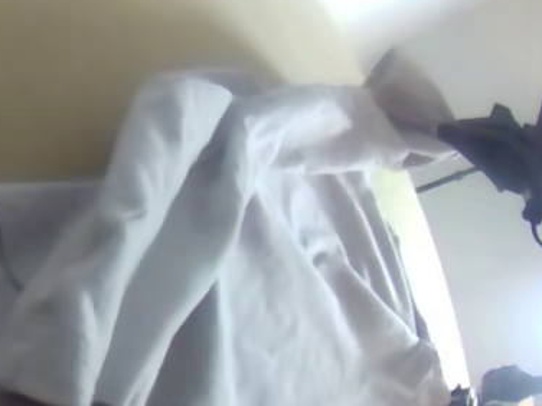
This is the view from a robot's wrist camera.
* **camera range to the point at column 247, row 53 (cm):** 51
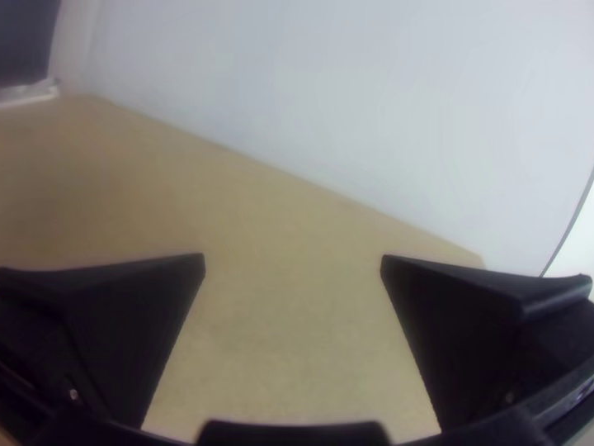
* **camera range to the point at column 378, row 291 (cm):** 33
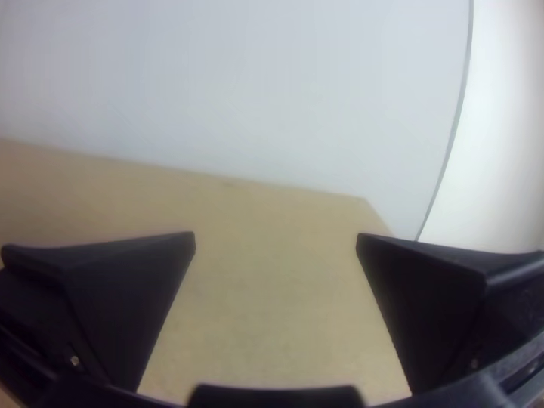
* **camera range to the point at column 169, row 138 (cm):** 64
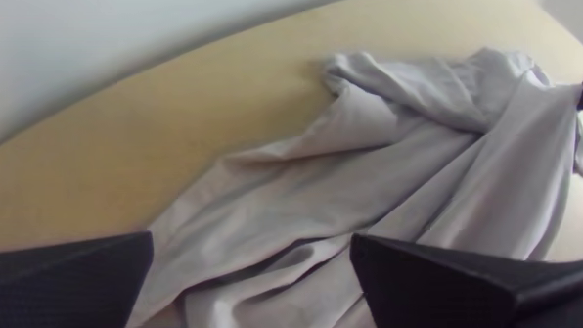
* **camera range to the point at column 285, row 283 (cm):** 25
